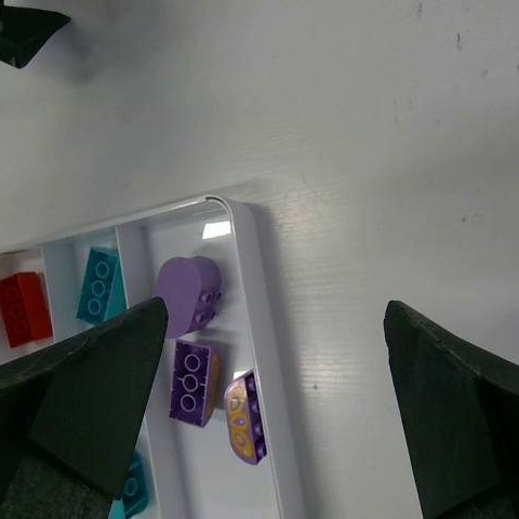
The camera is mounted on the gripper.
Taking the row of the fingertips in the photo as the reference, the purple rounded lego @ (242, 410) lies below it.
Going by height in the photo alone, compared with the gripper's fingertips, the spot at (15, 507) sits lower.
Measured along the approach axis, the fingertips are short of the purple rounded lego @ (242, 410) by 0.03 m.
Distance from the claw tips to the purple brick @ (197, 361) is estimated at 0.21 m.
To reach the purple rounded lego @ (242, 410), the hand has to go left.
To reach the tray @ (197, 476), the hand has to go left.
